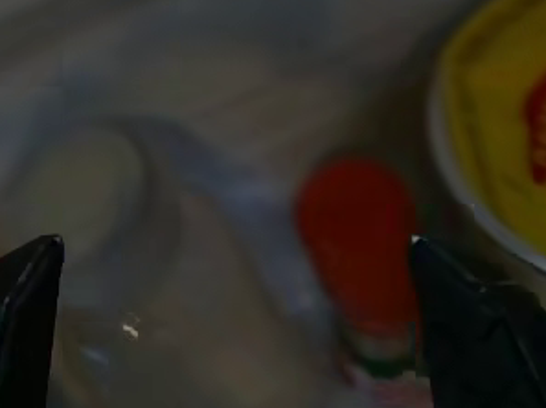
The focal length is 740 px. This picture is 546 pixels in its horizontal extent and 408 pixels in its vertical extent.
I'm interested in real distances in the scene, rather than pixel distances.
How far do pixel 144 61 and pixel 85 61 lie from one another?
13 mm

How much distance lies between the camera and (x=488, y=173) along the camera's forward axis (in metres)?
0.169

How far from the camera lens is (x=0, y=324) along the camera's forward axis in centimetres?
7.9

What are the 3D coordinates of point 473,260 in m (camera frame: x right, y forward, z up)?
(0.026, 0.099, -0.007)

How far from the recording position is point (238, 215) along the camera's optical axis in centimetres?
19.3

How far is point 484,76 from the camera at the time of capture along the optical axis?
16.9cm

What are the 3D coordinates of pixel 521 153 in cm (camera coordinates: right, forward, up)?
(5.5, 17.3, 1.2)

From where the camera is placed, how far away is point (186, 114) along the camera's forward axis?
17.1 cm

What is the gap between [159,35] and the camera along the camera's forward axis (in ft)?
0.521

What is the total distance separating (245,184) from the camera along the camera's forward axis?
0.190m

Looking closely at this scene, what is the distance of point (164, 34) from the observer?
159mm

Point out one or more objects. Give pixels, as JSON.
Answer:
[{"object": "clear bottle", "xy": [124, 285]}]
